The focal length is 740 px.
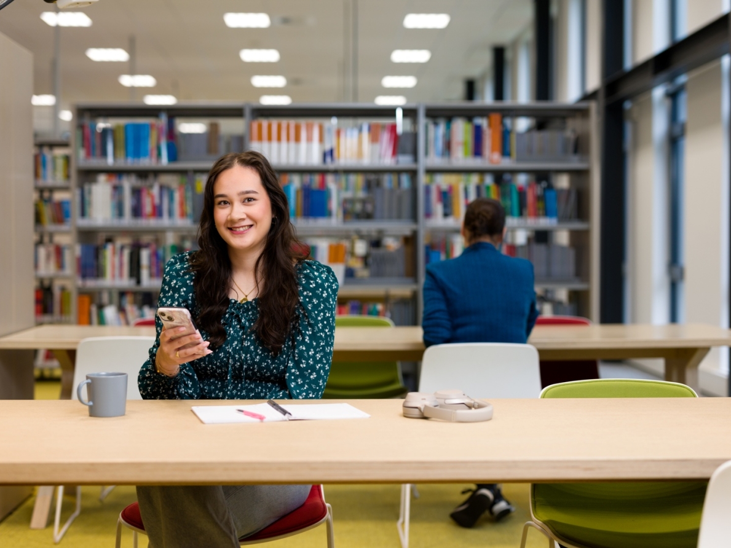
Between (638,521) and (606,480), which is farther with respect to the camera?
(638,521)

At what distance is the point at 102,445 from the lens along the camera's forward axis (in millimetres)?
1319

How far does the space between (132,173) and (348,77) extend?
608 centimetres

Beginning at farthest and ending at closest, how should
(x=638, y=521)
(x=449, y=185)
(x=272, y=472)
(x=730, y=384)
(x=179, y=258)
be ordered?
(x=449, y=185)
(x=730, y=384)
(x=179, y=258)
(x=638, y=521)
(x=272, y=472)

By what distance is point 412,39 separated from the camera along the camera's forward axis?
9.13 m

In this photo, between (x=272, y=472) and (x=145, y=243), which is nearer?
(x=272, y=472)

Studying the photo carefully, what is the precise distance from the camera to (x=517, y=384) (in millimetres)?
2531

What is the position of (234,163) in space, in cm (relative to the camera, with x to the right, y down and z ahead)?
(-35, -30, 199)

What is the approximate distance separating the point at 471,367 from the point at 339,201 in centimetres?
272

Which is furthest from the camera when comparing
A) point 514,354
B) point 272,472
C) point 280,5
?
point 280,5

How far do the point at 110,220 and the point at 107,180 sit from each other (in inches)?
14.5

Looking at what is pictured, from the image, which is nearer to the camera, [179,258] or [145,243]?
[179,258]

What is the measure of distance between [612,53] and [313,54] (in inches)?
178

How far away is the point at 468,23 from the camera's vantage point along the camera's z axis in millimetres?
8547

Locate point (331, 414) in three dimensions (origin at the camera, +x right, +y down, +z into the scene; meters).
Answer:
(-0.07, 0.30, 1.58)

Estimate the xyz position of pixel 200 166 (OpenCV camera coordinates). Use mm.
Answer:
(-1113, -722, 5007)

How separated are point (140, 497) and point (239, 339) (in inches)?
17.8

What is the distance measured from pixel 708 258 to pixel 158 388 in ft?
15.9

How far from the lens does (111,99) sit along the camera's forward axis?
12522 millimetres

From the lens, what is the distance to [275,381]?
6.27ft

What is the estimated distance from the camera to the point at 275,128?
16.5 ft

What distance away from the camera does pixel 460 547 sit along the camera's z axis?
276cm

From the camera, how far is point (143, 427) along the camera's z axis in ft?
4.80
